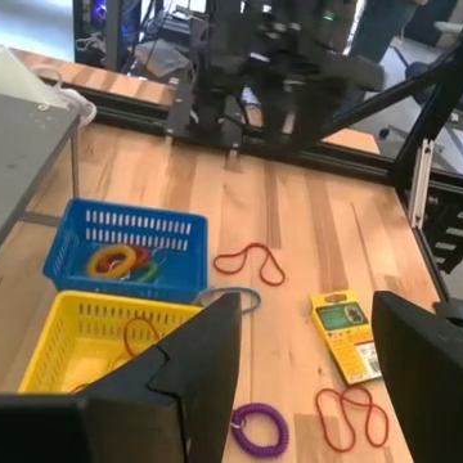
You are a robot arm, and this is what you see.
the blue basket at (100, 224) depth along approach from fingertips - 354 mm
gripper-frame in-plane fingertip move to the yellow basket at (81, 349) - Left by 194 mm, down by 180 mm
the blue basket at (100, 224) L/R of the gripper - Left
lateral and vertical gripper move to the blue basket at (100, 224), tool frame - Left by 210 mm, down by 95 mm
